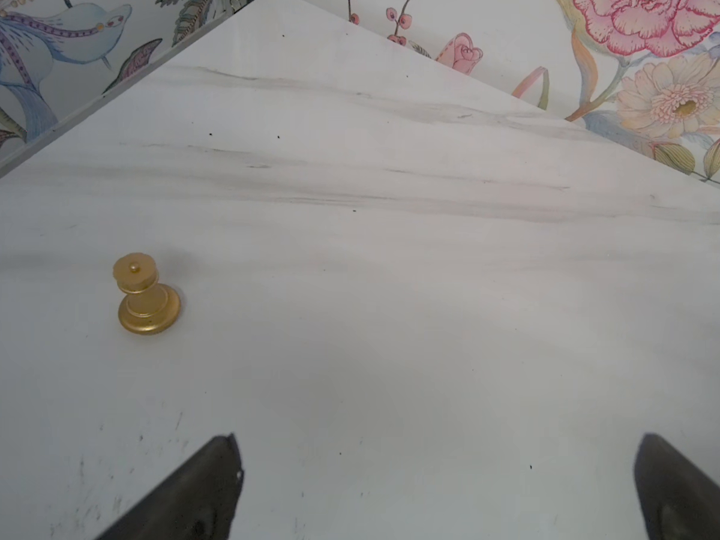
Input: How far does the gold knob at (147,295) lie from the point of view of this shot? Reply in plain English.
Output: I'd estimate 0.243 metres.
Input: Quick one: the spot at pixel (212,339) or the spot at pixel (110,468), which is farther out from the camera? Reply in plain English.
Output: The spot at pixel (212,339) is more distant.
Input: Would you say the spot at pixel (108,267) is behind the spot at pixel (600,525), depth-wise, from the camera's view?
Output: yes
Input: How far away does the spot at pixel (260,527) sit from the point where this was shot? Reply in plain English.
Output: The spot at pixel (260,527) sits about 0.217 metres away.
Input: How far is the gold knob at (147,295) away from the spot at pixel (71,50)? Reply in plain English.
Output: The distance is about 0.255 metres.
Input: how far away is the spot at pixel (551,218) from the camera in this shot
Reply in plain English.
Output: I'd estimate 0.359 metres.
